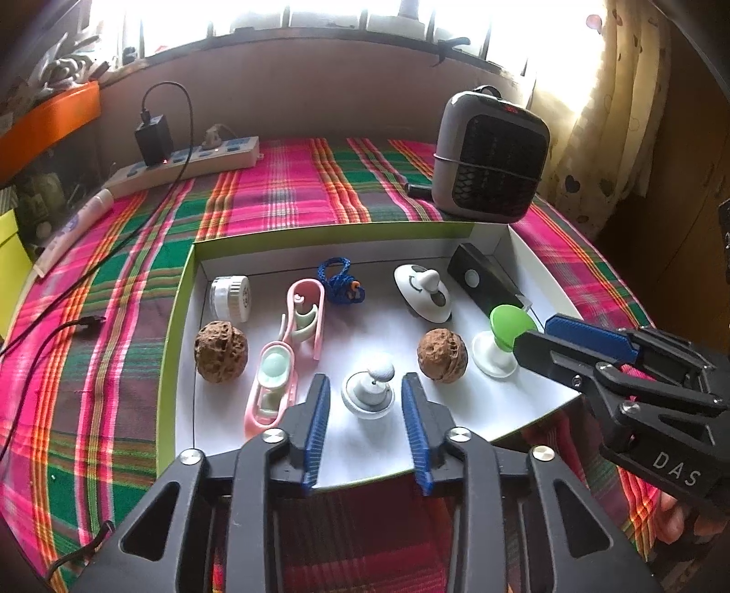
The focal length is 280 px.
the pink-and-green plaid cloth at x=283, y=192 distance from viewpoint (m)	0.27
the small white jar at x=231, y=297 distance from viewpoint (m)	0.14
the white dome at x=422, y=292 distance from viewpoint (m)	0.16
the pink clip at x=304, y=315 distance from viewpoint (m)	0.15
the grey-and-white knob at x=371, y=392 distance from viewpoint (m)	0.12
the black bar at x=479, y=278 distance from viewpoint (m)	0.18
